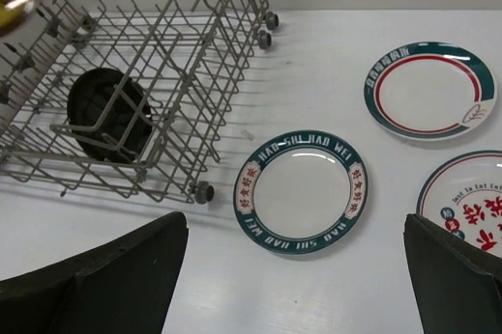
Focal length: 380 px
(1) In this picture, how far from the camera is the blue-lettered plate at [301, 190] (metres)? Roughly is fine.
Solution: About 0.56 meters from the camera.
